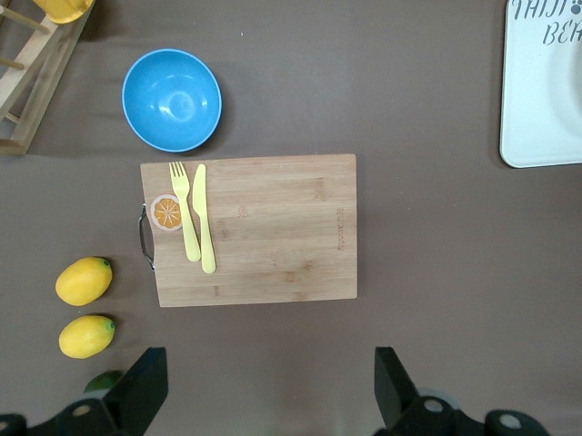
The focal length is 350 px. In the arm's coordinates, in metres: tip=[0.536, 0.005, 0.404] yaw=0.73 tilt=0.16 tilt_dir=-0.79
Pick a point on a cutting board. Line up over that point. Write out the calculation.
Cutting board: pixel (282, 213)
Where the gripper would land: (285, 199)
Gap right in the picture ≈ -0.005 m
Gap up in the picture ≈ -0.020 m
Picture right, in the arm's axes = (cos(yaw), sin(yaw)) = (cos(0.73), sin(0.73)) = (0.745, 0.667)
Picture up, in the arm's axes = (-sin(yaw), cos(yaw)) = (-0.667, 0.745)
Move = gap right × picture right + gap up × picture up = -0.005 × (0.745, 0.667) + (-0.020) × (-0.667, 0.745) = (0.010, -0.018) m
New position = tip + move = (0.536, 0.005) + (0.010, -0.018) = (0.546, -0.013) m
Distance to move = √(0.010² + (-0.018)²) = 0.021 m
Lined up before the move (within 0.02 m)? 0.021 ≥ 0.02, so no
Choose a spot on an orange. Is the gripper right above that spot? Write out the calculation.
Orange: pixel (165, 211)
Where the gripper would land: (285, 199)
Gap right in the picture ≈ -0.186 m
Gap up in the picture ≈ -0.012 m
Picture right, in the arm's axes = (cos(yaw), sin(yaw)) = (cos(0.73), sin(0.73)) = (0.745, 0.667)
Picture up, in the arm's axes = (-sin(yaw), cos(yaw)) = (-0.667, 0.745)
Move = gap right × picture right + gap up × picture up = -0.186 × (0.745, 0.667) + (-0.012) × (-0.667, 0.745) = (-0.131, -0.133) m
New position = tip + move = (0.536, 0.005) + (-0.131, -0.133) = (0.405, -0.128) m
Distance to move = √((-0.131)² + (-0.133)²) = 0.187 m
Lined up (within 0.02 m)? 0.187 ≥ 0.02, so no
